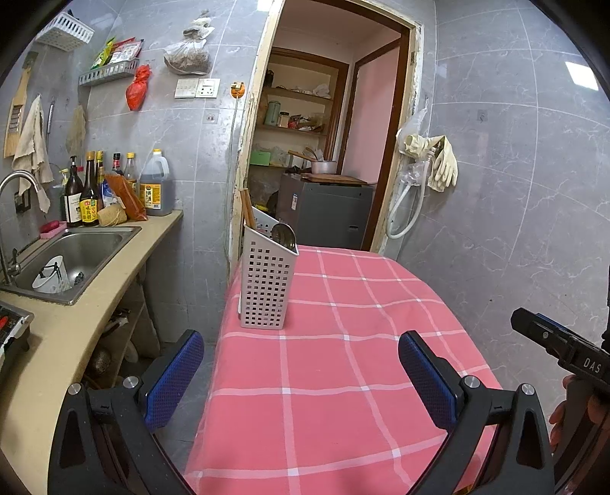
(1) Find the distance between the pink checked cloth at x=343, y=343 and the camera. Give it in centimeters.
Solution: 35.2 cm.
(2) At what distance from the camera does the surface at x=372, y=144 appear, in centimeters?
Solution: 144.7 cm.
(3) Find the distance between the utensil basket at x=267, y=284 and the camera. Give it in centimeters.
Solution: 32.5 cm.
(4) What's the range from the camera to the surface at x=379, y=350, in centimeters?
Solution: 34.4 cm.
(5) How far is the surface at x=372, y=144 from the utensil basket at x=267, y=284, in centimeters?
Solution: 152.6 cm.
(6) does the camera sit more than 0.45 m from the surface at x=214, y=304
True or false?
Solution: True.
